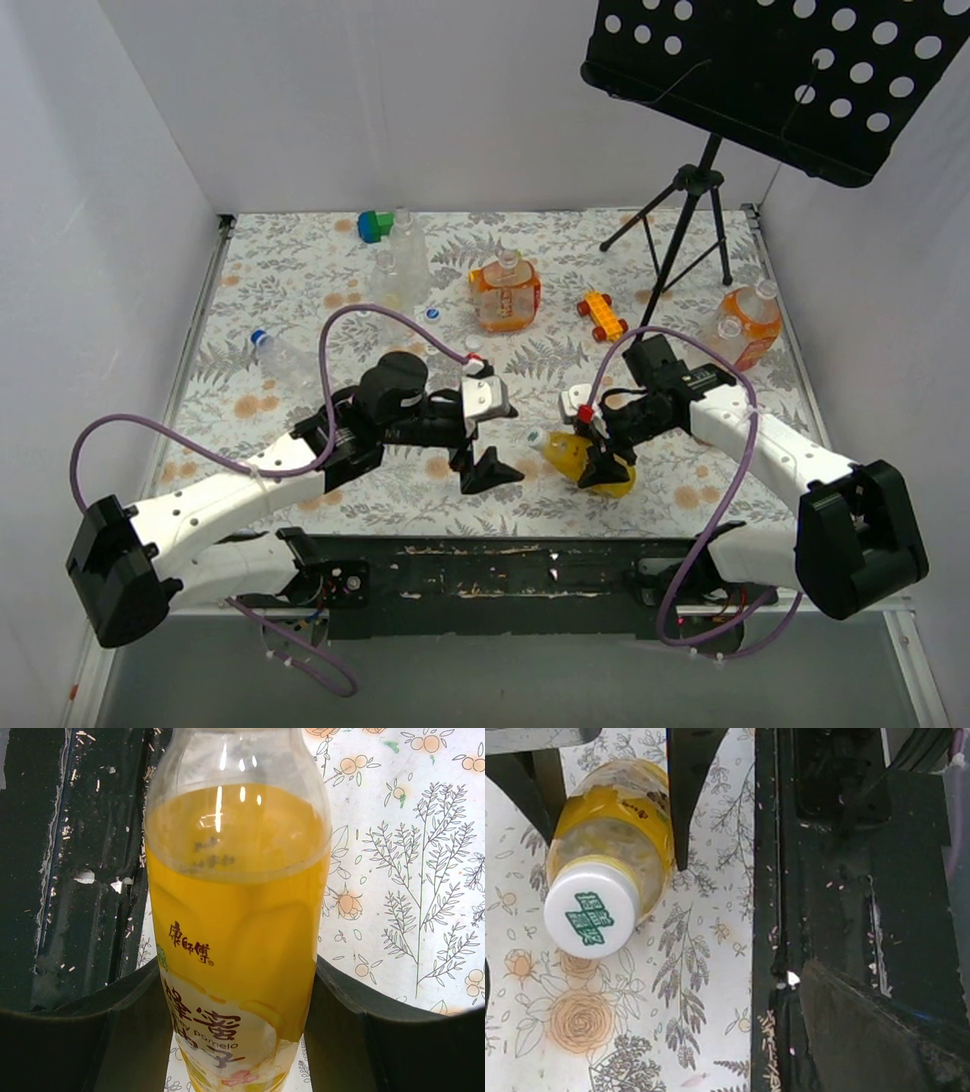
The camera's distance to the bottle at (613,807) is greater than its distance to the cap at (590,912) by 5.2cm.
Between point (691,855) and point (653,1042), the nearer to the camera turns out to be point (653,1042).
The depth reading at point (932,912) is 39.7cm.
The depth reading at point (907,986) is 37.2cm.
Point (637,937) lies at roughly 35.4cm from the camera.
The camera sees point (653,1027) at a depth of 33.4cm.
